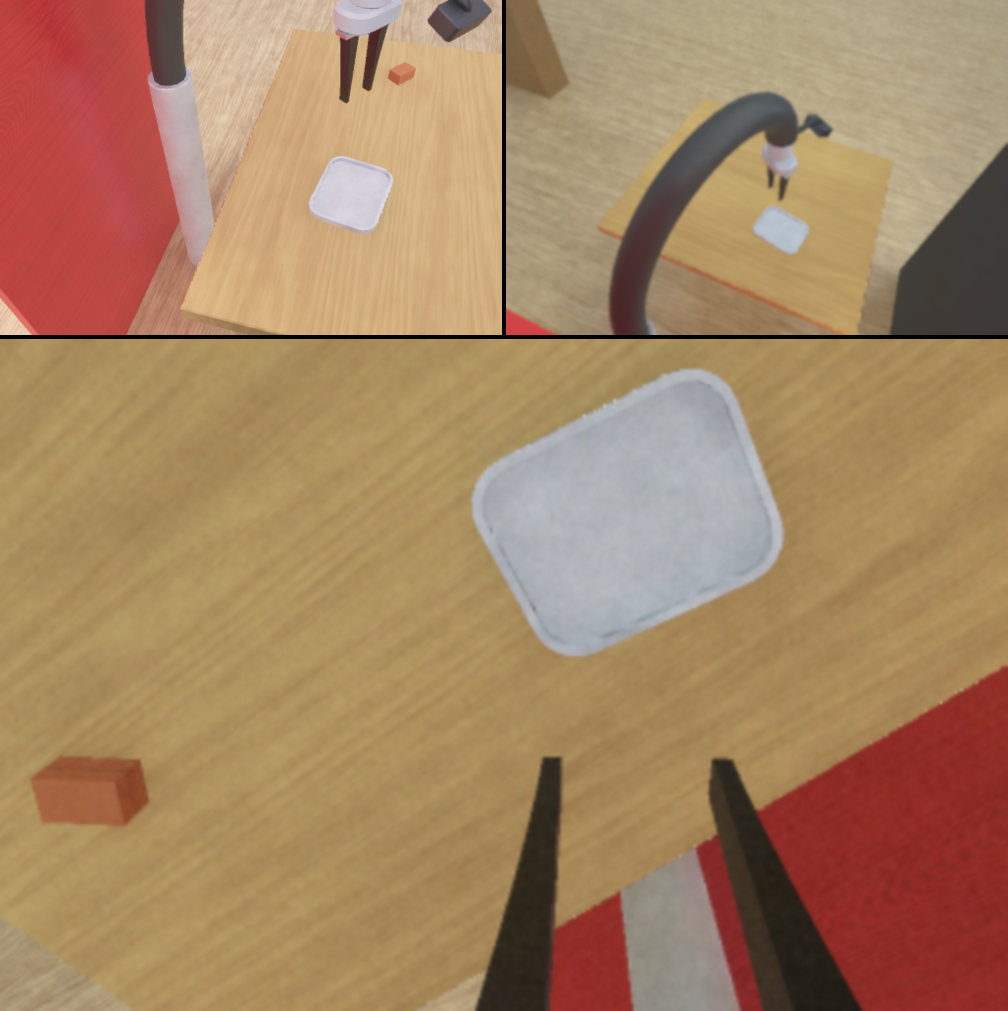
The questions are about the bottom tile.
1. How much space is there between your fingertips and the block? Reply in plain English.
The gap between the jaw tips and the block is about 33.4 cm.
